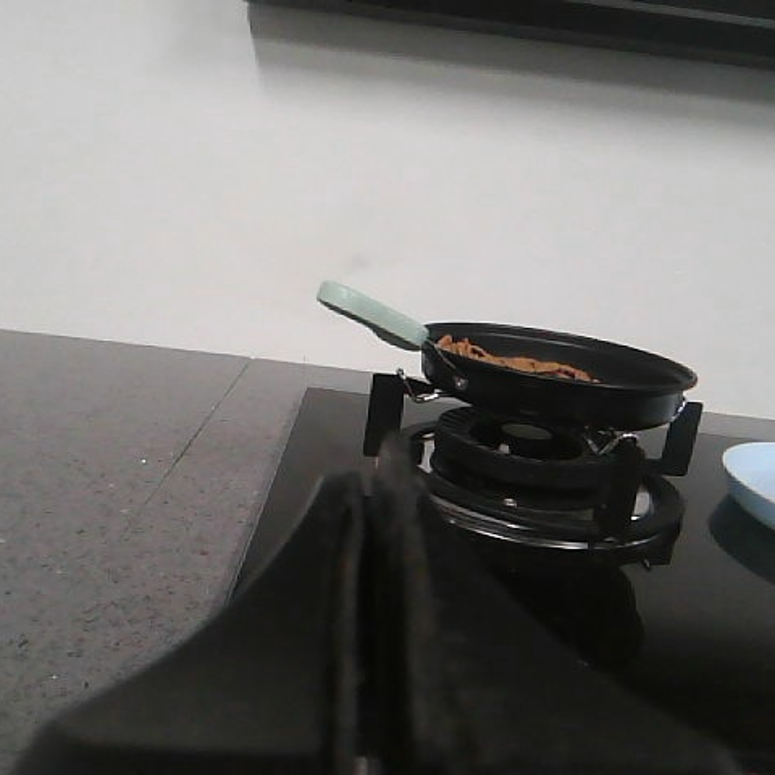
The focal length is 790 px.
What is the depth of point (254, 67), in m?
0.689
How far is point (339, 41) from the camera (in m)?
0.683
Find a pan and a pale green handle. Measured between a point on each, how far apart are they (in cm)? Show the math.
Pan: pixel (633, 370), depth ≈ 50.6 cm
Pale green handle: pixel (389, 323), depth ≈ 39.3 cm
Difference across the image ≈ 15.9 cm
Depth difference = 50.6 − 39.3 = 11.3 cm
Total distance = √(difference across the image² + depth difference²) = √(15.9² + 11.3²) = 19.5 cm
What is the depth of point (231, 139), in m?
0.705
